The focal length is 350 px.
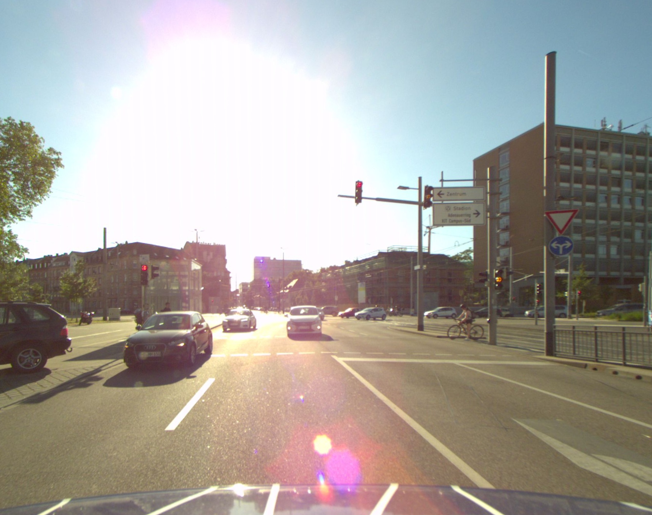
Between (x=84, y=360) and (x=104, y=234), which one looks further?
(x=104, y=234)

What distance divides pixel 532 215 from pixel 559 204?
5119 millimetres

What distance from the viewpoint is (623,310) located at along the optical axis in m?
44.7

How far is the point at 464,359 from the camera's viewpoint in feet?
35.4

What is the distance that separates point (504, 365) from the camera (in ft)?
33.0

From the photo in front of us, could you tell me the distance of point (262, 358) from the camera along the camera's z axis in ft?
33.5

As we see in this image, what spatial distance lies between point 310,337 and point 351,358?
249 inches

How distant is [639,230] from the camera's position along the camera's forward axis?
3539 inches

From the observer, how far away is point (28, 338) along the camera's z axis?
7158 millimetres

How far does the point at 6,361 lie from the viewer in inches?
274

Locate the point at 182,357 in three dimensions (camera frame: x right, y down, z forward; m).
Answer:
(-3.49, 2.41, 7.83)

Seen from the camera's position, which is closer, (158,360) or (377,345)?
(158,360)

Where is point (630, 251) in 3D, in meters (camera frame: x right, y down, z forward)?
(64.92, -0.16, 87.38)

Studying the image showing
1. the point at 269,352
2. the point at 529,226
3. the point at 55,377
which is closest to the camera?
the point at 55,377

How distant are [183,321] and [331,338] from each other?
798 cm

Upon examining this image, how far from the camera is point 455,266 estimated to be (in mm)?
84582

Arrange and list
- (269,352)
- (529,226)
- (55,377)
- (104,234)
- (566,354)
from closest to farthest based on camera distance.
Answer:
(55,377) → (269,352) → (566,354) → (104,234) → (529,226)

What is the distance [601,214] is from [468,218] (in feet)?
287

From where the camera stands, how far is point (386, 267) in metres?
78.9

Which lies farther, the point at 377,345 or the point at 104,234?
the point at 104,234

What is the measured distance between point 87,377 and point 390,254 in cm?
7716

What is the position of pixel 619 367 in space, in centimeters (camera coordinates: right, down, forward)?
(731, 287, 969)

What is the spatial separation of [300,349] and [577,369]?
769cm
